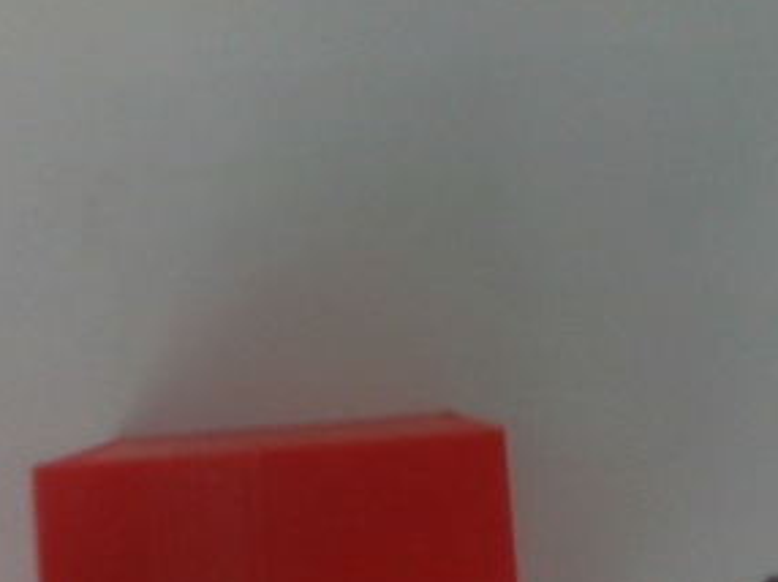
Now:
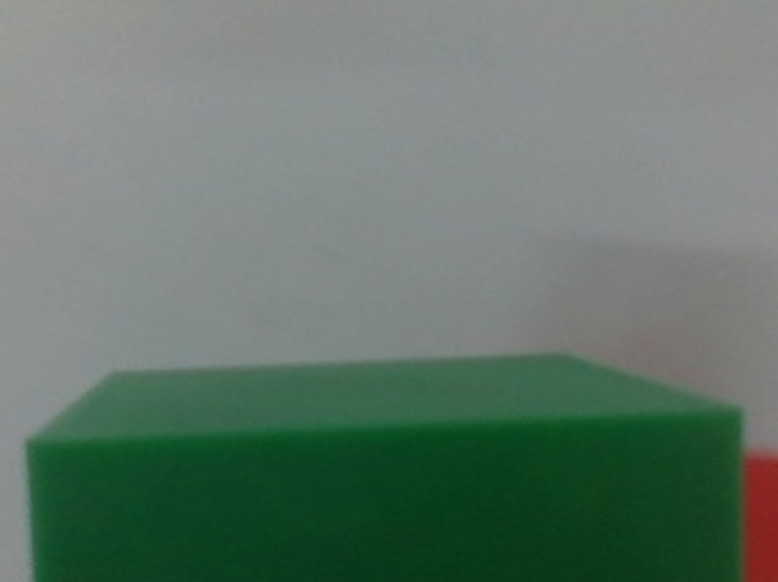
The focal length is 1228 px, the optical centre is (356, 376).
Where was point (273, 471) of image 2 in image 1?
moved
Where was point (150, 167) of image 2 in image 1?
out of view
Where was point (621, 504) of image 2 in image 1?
moved
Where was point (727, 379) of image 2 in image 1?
out of view
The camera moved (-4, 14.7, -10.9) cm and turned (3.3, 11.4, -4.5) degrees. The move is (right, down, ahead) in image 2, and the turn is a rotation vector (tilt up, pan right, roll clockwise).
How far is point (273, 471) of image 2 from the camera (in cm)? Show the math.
Same point in image 1: it moved, so can't triangulate
Estimated depth: about 10.3 cm
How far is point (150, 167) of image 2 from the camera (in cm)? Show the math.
Same point in image 1: out of view, so can't triangulate
Estimated depth: about 26.3 cm
